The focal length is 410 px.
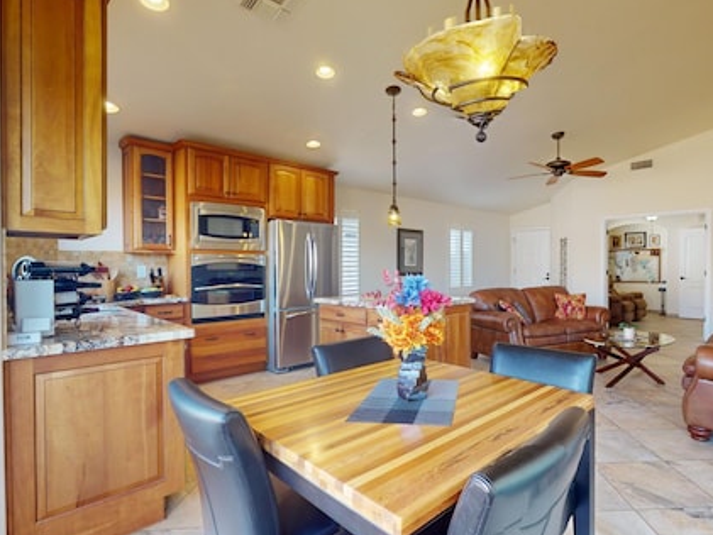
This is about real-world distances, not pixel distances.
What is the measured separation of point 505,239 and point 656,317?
3.66m

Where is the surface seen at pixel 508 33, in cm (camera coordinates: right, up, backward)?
(52, 80, -132)

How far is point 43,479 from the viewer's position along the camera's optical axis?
1815mm

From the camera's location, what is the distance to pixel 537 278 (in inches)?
306

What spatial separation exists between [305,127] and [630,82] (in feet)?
10.7

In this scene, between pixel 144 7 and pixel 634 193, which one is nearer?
pixel 144 7

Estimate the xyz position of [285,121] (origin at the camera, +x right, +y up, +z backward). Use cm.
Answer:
(-61, 136, -399)

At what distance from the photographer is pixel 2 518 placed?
67.4 inches

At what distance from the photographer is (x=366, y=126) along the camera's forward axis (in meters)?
4.22

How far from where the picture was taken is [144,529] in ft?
6.62

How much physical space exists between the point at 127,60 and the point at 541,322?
181 inches

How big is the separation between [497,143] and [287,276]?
2.97 metres

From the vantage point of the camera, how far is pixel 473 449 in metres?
0.98

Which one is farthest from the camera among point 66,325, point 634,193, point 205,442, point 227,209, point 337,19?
point 634,193

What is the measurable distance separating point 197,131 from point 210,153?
0.23 metres

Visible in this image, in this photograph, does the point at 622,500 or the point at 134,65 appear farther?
the point at 134,65

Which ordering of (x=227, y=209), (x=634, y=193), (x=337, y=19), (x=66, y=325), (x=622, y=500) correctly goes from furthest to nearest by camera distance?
(x=634, y=193)
(x=227, y=209)
(x=337, y=19)
(x=66, y=325)
(x=622, y=500)

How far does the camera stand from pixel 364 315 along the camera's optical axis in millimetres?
3442

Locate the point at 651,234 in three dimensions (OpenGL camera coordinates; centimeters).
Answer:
(676, 76, -826)

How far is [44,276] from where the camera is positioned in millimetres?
2068

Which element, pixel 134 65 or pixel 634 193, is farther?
pixel 634 193

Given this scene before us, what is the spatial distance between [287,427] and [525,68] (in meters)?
1.50

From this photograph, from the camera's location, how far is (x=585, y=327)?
4.36 meters
